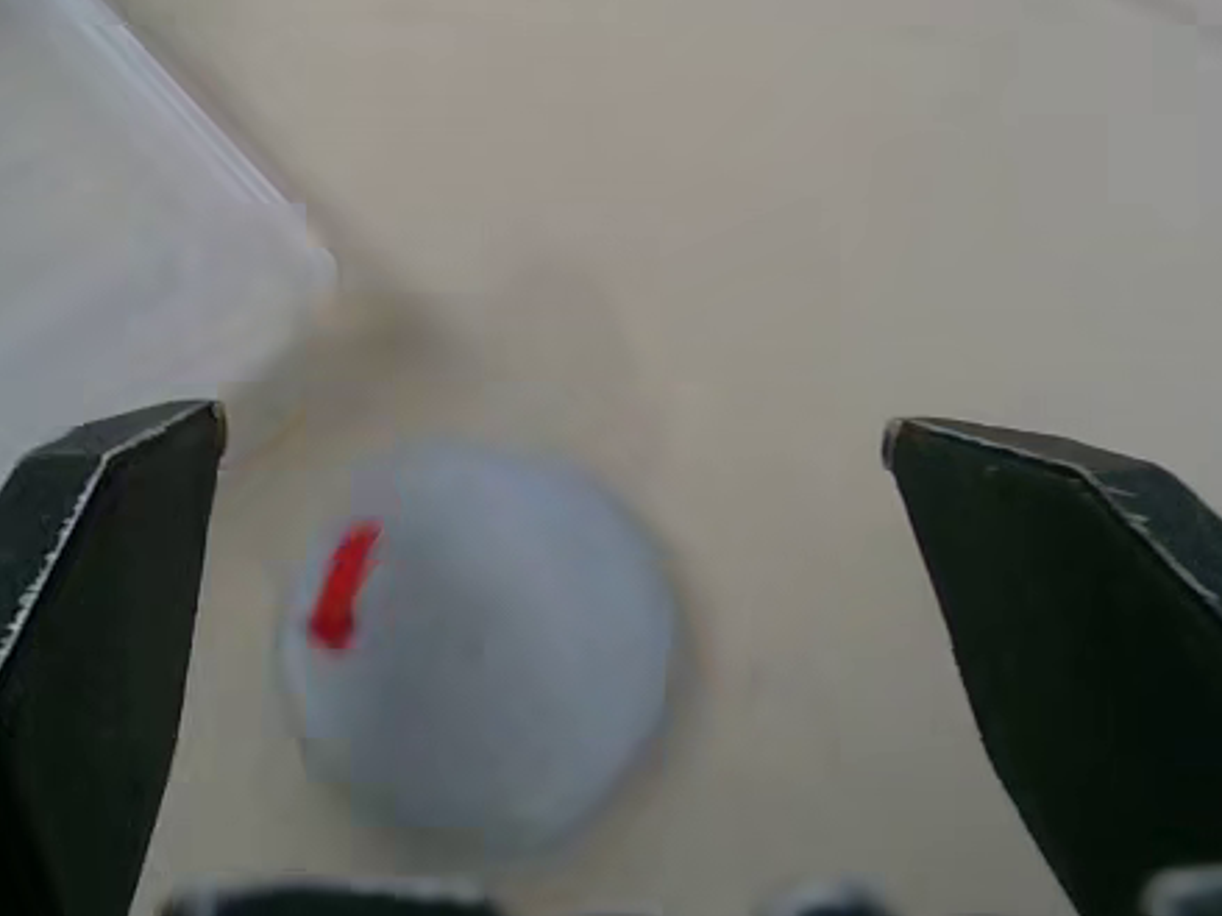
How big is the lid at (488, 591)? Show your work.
Real span ≈ 5.2 cm
Endpoints: (443, 836), (514, 456)
Apparent span = √((514 − 443)² + (836 − 456)²) = 387 px
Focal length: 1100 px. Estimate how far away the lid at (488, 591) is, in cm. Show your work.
Distance from the camera = focal length × real span / apparent span = 1100 × 5.2 / 387 = 14.8 cm
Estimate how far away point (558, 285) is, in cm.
17.8
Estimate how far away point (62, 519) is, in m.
0.068
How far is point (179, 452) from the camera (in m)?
0.089
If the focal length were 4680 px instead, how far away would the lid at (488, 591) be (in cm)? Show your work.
Distance from the camera = focal length × real span / apparent span = 4680 × 5.2 / 387 = 62.9 cm
